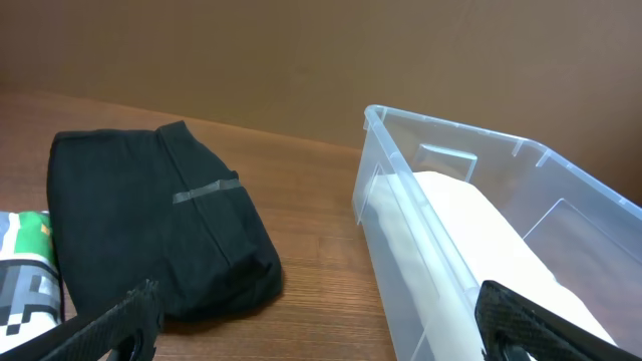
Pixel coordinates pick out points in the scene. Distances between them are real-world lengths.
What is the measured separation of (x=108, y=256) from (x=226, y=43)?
39.1 cm

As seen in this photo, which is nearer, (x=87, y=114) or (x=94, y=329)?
(x=94, y=329)

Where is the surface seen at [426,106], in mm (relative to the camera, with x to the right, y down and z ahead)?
(196, -139, 607)

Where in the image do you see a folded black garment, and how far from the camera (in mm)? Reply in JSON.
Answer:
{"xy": [151, 231], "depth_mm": 279}

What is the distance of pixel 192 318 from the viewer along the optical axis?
24.8cm

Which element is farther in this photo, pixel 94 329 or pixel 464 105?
pixel 464 105

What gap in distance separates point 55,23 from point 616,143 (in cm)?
105.9

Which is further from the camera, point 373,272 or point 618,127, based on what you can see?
point 618,127

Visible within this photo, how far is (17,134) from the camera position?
420 millimetres

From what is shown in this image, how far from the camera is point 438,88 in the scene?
591mm

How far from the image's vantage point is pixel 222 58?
537 millimetres

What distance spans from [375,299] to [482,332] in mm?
246

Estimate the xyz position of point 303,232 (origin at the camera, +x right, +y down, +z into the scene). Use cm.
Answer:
(-2.2, 6.1, 39.0)

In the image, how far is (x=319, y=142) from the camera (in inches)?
24.48

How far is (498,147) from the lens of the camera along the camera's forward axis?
1.542ft

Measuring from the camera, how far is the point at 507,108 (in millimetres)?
621

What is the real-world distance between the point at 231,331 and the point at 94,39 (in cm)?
51.0

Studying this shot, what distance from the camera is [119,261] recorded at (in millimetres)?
253
